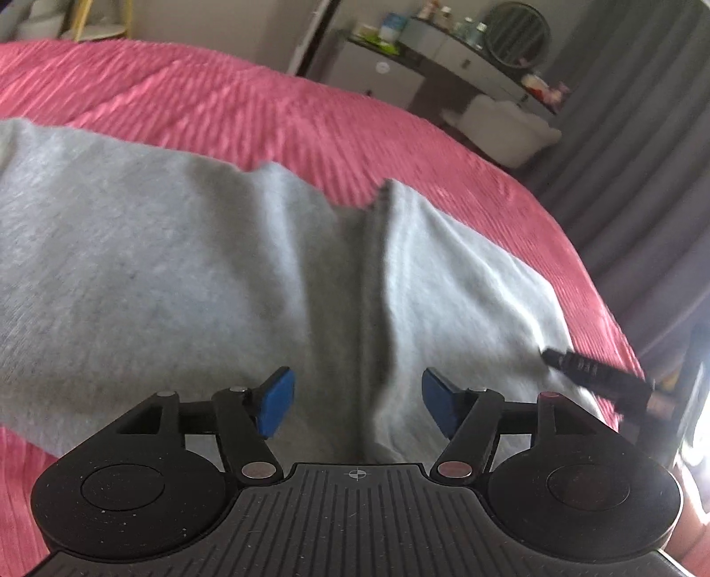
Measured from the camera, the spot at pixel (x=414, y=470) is 6.1 centimeters away.
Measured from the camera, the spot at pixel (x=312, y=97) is 47.4 centimeters away.
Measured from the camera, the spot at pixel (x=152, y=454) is 5.8 centimeters away.
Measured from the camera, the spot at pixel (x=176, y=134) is 27.6 centimeters away.
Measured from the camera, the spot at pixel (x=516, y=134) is 133.3 centimeters away.
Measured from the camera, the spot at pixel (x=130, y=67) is 32.1 centimeters away.
